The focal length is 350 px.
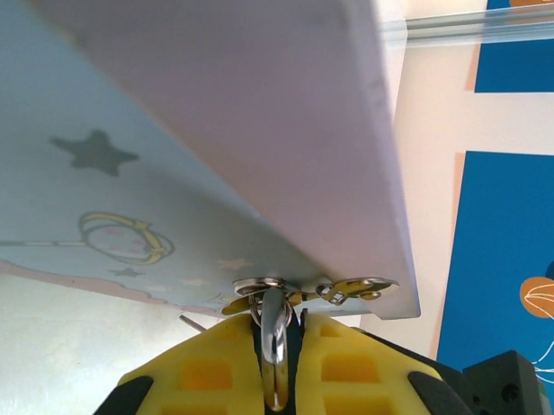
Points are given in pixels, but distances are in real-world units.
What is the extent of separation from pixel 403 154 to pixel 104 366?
62.9 centimetres

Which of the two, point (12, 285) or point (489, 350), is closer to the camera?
point (12, 285)

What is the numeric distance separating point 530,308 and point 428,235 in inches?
7.21

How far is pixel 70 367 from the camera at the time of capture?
0.419 feet

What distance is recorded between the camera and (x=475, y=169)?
0.615 meters

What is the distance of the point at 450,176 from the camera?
628 mm

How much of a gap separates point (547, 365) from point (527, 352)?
2.7 cm

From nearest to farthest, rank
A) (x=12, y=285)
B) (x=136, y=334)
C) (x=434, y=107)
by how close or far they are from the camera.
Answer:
1. (x=12, y=285)
2. (x=136, y=334)
3. (x=434, y=107)

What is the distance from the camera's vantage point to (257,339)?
3.10 inches

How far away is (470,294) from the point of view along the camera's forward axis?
0.584 metres

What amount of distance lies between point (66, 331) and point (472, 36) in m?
0.770

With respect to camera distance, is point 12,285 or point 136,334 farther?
point 136,334

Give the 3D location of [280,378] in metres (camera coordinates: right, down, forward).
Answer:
(0.001, 0.032, 0.067)

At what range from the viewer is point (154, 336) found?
0.540 feet

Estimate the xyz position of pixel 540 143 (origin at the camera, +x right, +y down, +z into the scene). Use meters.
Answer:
(0.439, -0.107, 0.583)

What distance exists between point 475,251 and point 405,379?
617 mm

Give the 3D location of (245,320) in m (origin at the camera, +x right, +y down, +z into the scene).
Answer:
(-0.008, 0.028, 0.087)

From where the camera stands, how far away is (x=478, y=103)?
63.2 centimetres

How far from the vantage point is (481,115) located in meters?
0.626

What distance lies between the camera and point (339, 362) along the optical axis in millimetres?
70

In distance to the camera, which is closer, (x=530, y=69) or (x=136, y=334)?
(x=136, y=334)

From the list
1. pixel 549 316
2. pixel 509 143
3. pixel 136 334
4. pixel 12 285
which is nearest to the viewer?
pixel 12 285

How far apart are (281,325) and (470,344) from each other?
2.046ft
